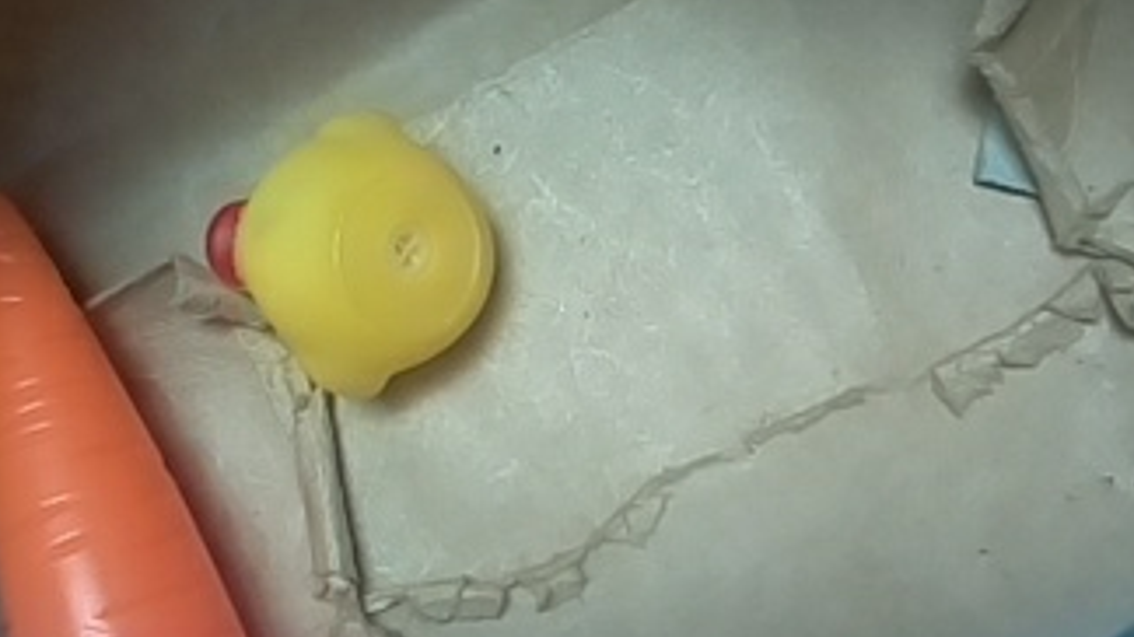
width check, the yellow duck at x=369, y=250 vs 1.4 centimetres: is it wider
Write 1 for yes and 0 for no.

1

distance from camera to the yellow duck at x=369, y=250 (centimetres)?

Roughly 14.1 centimetres from the viewpoint.

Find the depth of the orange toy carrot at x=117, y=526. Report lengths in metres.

Close to 0.138 metres.

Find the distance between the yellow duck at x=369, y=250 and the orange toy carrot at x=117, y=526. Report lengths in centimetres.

Close to 4.5 centimetres.

